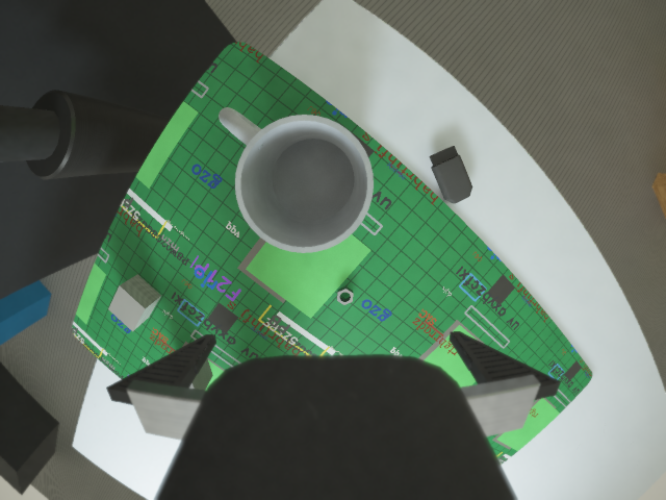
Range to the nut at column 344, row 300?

roughly 26.3 cm

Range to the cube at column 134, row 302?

roughly 23.4 cm

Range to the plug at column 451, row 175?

roughly 23.4 cm

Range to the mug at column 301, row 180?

roughly 23.9 cm

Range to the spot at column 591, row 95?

roughly 92.0 cm

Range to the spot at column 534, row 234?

roughly 25.7 cm

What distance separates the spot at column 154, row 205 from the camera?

roughly 24.6 cm

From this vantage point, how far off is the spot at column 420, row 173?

roughly 24.4 cm

